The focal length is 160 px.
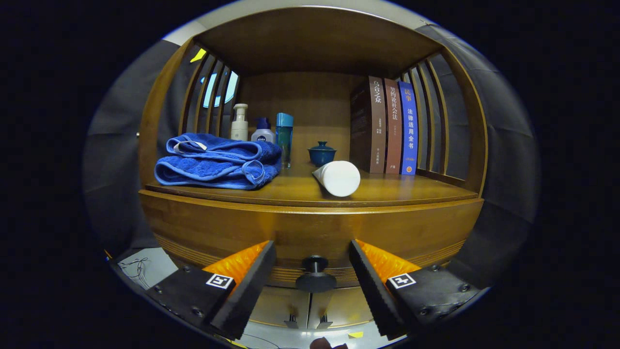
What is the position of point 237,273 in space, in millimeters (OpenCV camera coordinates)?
(-51, 70, 79)

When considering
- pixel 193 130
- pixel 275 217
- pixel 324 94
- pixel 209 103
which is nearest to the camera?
pixel 275 217

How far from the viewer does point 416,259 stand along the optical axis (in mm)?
146

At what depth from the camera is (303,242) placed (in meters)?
0.135

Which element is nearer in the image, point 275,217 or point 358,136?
point 275,217

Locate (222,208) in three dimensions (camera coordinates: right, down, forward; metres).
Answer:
(-0.084, 0.029, 0.128)

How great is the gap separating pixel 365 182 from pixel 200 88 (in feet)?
1.386

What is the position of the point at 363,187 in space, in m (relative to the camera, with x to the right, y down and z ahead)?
(0.065, 0.010, 0.201)

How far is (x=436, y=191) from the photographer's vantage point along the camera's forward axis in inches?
7.05

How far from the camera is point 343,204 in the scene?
0.472ft

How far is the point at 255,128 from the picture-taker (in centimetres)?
44.9

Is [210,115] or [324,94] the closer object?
[210,115]

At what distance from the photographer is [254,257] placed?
0.106m

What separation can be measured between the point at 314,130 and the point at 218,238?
1.372 ft

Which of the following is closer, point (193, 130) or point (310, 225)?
point (310, 225)

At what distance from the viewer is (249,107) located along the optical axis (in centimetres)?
43.3

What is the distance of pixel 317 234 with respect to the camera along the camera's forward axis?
13.4 centimetres

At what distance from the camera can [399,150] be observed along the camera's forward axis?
313 millimetres

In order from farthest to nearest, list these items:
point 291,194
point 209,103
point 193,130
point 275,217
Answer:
1. point 209,103
2. point 193,130
3. point 291,194
4. point 275,217

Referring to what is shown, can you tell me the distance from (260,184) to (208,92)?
34.5 centimetres

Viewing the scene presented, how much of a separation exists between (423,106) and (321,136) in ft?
1.028

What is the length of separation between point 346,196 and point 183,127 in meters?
0.330

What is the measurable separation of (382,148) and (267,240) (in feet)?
0.991
